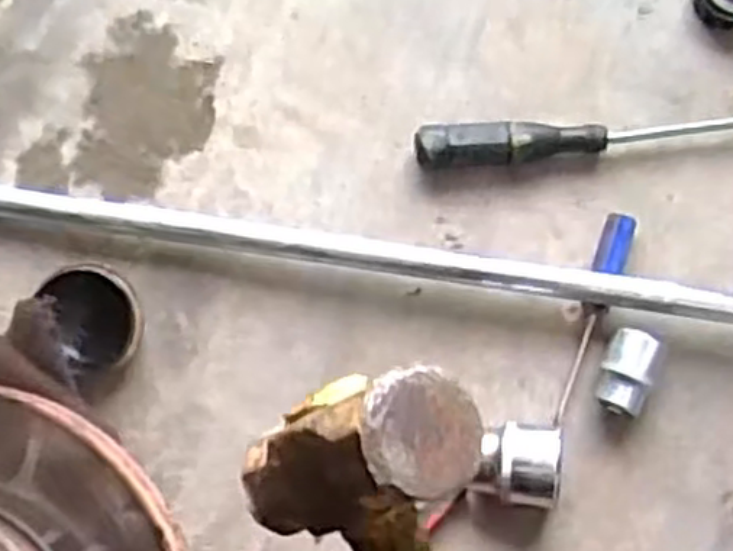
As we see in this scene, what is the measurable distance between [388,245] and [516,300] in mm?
73

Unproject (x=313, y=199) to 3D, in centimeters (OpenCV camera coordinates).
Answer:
(-2.8, -4.1, 53.9)

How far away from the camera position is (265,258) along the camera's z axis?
534 millimetres

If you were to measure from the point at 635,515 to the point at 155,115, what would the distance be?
32.7 cm

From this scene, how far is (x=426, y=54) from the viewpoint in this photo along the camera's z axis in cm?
54.8

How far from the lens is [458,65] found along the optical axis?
1.789 ft

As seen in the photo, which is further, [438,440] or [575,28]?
[575,28]

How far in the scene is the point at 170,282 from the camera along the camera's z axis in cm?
52.7

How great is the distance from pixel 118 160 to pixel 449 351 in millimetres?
206

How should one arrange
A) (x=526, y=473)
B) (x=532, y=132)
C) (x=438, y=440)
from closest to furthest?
(x=438, y=440) < (x=526, y=473) < (x=532, y=132)

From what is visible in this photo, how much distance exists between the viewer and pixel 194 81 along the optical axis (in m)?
0.548

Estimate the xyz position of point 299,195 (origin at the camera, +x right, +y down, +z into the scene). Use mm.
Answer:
(-36, -43, 539)

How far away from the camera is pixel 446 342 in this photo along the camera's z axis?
1.719 ft

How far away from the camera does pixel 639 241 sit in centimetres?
53.5

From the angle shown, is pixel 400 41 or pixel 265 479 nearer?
pixel 265 479

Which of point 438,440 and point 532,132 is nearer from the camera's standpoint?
point 438,440

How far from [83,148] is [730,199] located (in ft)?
1.151

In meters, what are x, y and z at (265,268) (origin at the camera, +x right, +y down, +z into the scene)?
(-0.053, -0.004, 0.533)

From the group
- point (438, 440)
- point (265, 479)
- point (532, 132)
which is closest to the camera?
point (438, 440)

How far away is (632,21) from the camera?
21.78 inches

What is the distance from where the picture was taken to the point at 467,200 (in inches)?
21.17

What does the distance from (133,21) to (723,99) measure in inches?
12.97

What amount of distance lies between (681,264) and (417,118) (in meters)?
0.161
